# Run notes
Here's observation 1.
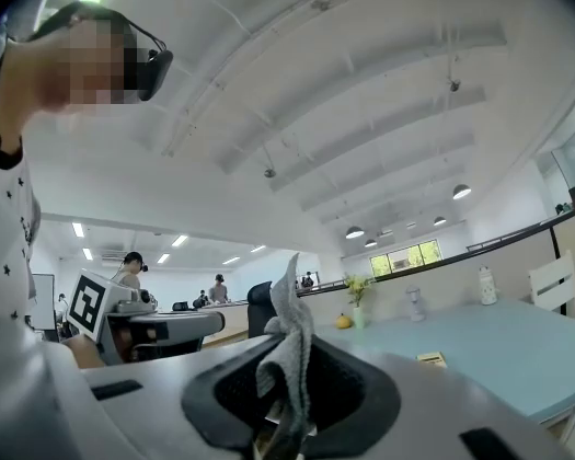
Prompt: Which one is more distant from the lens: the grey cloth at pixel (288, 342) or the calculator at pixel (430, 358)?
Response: The calculator, I'd say.

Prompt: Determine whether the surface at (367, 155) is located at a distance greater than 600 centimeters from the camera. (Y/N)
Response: N

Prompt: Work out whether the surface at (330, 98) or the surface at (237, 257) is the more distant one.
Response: The surface at (237, 257) is further away.

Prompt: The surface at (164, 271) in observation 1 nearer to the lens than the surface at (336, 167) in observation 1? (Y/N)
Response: N

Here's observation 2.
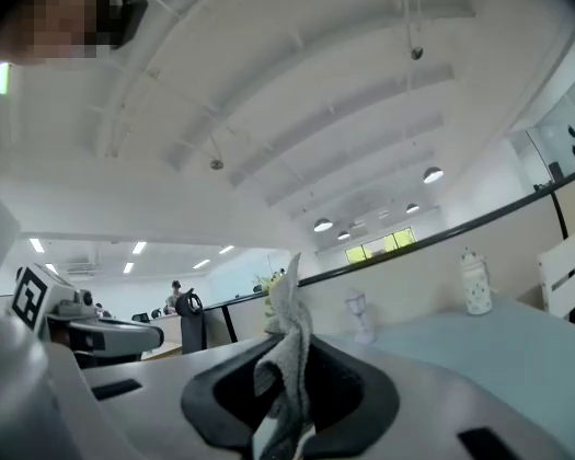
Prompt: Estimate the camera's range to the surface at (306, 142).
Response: Roughly 340 centimeters from the viewpoint.

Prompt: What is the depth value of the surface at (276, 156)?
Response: 341 centimeters or so.

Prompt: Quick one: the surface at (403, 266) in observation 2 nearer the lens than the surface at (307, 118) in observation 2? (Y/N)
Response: Y

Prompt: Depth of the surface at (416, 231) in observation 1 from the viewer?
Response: The camera is 485 centimeters from the surface at (416, 231) in observation 1.

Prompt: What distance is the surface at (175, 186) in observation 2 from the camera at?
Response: The camera is 265 centimeters from the surface at (175, 186) in observation 2.

